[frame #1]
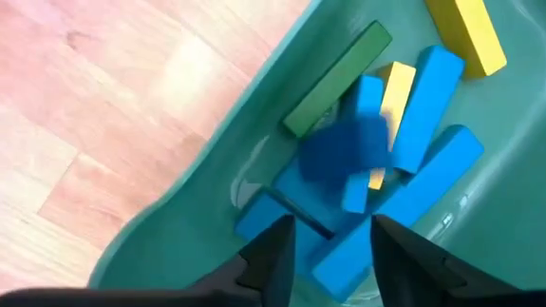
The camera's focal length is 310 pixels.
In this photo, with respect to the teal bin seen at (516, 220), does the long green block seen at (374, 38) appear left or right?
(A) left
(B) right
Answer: (A) left
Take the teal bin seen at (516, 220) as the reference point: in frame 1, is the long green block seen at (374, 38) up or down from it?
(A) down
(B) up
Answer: (B) up
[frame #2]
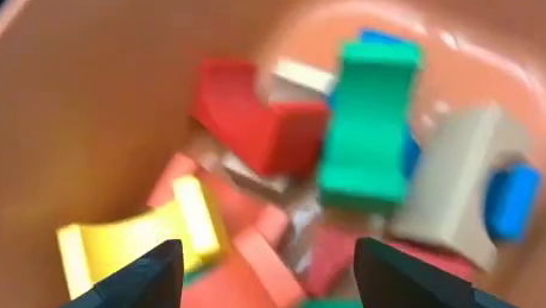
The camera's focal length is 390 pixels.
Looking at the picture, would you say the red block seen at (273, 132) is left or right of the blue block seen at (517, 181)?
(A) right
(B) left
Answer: (B) left
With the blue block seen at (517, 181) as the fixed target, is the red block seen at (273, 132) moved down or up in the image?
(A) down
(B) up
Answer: (A) down
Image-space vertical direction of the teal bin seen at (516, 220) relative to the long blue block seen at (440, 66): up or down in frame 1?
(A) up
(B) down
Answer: (B) down
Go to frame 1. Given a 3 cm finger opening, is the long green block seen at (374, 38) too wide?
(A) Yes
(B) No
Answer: (B) No
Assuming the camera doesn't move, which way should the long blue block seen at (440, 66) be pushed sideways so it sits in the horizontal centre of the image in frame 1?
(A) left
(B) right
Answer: (A) left
